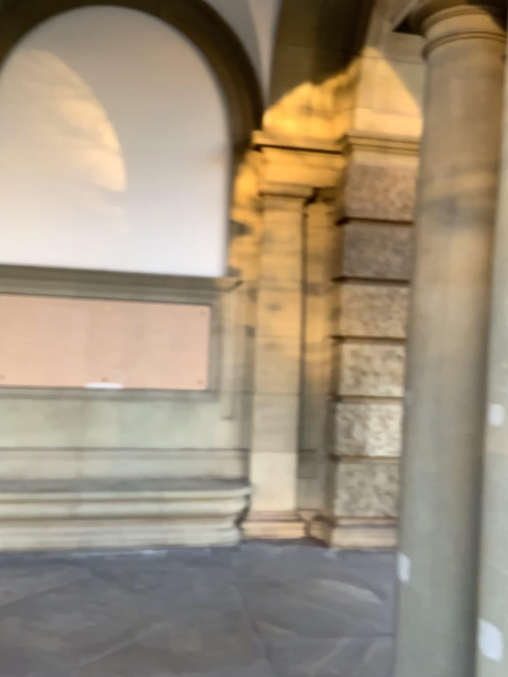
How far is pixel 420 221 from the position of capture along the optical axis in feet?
9.18

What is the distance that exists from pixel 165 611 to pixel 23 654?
0.89 meters

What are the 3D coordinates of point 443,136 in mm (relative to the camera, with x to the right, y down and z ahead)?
(744, -791, 2741)

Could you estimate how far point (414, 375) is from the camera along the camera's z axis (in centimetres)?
277

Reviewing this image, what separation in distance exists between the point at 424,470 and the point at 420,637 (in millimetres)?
636

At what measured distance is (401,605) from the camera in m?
2.76

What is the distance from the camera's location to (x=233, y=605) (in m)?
4.47

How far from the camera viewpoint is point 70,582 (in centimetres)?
480

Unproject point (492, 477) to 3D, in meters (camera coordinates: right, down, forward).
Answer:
(0.72, 0.42, 2.11)

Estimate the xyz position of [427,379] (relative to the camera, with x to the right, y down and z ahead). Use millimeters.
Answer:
(672, 158, 2725)

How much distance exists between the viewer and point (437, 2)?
278cm

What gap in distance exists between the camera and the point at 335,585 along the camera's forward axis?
4939 mm

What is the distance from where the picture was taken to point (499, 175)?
2162 millimetres

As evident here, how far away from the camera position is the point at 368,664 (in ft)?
12.1

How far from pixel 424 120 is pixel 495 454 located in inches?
57.2
